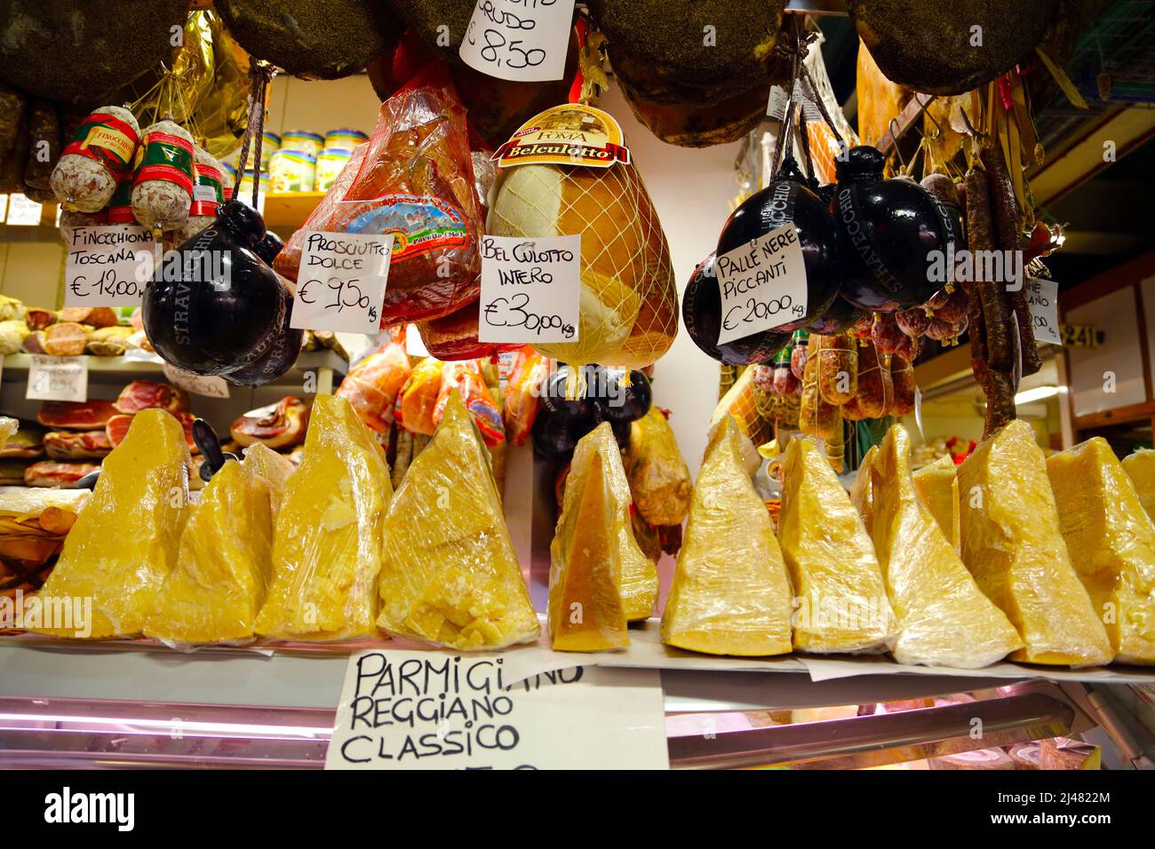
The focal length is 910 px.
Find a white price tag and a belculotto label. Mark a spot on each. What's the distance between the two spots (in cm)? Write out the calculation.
White price tag: pixel (493, 715), depth: about 78.3 cm
Belculotto label: pixel (566, 138), depth: about 96.3 cm
Gap in the image plane: about 55.6 cm
Depth gap = 96.3 - 78.3 = 18.0 cm
Total distance = sqrt(gap in the image plane^2 + depth gap^2) = sqrt(55.6^2 + 18.0^2) = 58.4 cm
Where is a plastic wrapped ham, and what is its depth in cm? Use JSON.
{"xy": [411, 201], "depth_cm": 91.6}
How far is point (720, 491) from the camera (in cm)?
90.0
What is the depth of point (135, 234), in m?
1.063
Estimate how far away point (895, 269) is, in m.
0.920
